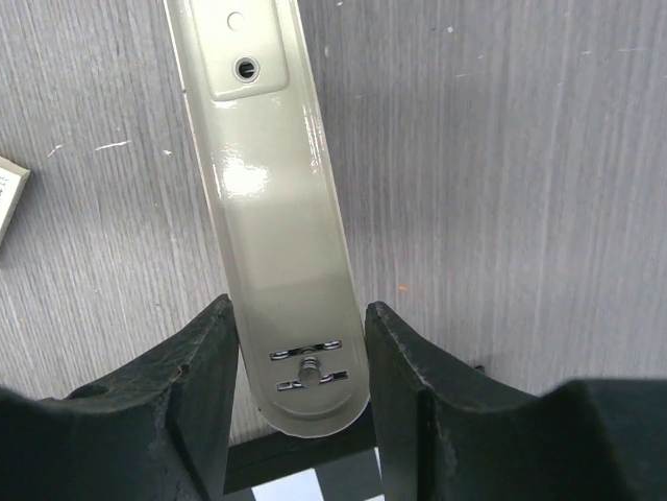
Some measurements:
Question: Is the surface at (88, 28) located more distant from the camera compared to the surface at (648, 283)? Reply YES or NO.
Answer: NO

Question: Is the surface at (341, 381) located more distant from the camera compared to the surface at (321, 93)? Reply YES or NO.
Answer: NO

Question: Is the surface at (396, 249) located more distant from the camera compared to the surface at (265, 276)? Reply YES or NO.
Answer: YES

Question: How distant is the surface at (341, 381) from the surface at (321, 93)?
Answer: ~0.144m

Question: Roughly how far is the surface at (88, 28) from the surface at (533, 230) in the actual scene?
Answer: ~0.256m

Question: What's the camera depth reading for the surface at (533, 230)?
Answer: ~0.275m

